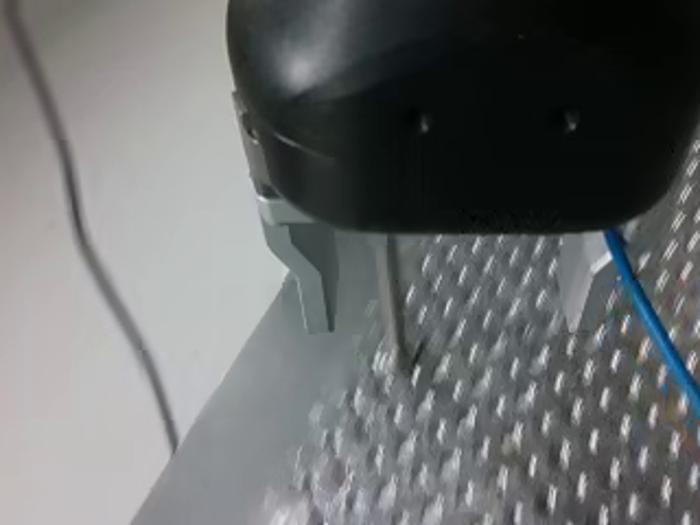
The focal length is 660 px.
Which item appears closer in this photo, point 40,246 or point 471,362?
point 471,362

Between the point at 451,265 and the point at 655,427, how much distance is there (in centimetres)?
12.2

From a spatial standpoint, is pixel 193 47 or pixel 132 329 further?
pixel 193 47

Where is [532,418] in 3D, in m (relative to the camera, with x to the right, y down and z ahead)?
(0.078, 0.067, 0.279)

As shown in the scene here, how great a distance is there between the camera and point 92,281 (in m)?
0.37

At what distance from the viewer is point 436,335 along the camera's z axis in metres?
0.31

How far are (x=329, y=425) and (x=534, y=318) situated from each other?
10.9cm

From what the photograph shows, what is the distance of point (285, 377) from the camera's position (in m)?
0.31

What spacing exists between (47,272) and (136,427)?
0.390 ft

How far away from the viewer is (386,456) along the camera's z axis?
0.28 metres

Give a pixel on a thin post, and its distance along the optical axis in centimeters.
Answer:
[394, 302], 27.0 centimeters

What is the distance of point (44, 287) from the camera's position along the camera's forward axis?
1.228 ft

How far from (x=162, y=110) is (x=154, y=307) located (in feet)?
0.54

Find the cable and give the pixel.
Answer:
(679, 372)

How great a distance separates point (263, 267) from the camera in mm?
356

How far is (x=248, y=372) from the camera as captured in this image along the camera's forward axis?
0.31m

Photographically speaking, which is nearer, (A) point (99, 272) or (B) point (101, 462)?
(B) point (101, 462)

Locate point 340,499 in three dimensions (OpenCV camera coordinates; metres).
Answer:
(-0.004, 0.097, 0.270)

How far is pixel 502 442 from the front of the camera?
0.899 ft
